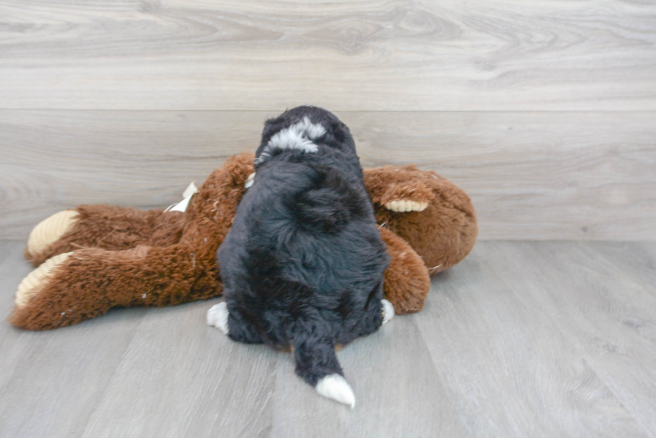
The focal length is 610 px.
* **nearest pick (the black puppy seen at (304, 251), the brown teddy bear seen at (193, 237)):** The black puppy.
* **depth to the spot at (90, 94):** 76.4 centimeters.
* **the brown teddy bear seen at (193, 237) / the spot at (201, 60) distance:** 23.1 centimeters.
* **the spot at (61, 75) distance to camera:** 75.8 centimeters.
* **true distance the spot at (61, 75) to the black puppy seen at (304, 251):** 42.5 centimeters.
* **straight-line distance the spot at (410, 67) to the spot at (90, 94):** 40.1 centimeters.
